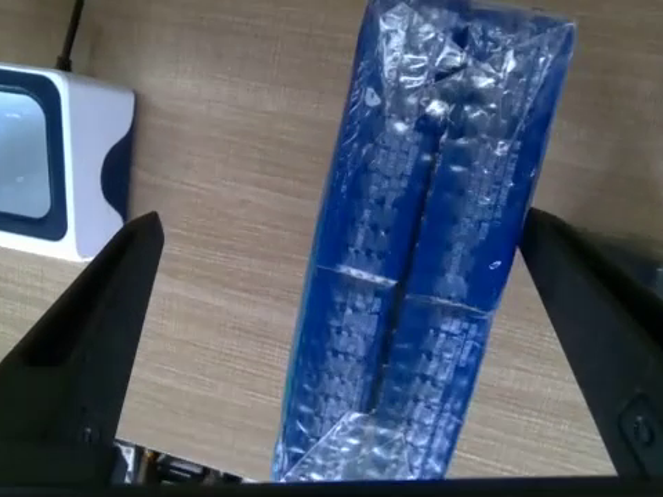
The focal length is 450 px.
Prompt: What's the distance to the point at (187,373) from the camera position, in mm? Answer in a sentence.
Response: I'd say 309 mm.

Prompt: Depth reading at the point at (623,25), in mm? Tell me briefly.
Response: Around 251 mm.

Prompt: Please tell me the depth of the point at (268,301) as seen from the camera. I need it in mm. Tell me briefly.
Response: Close to 294 mm.

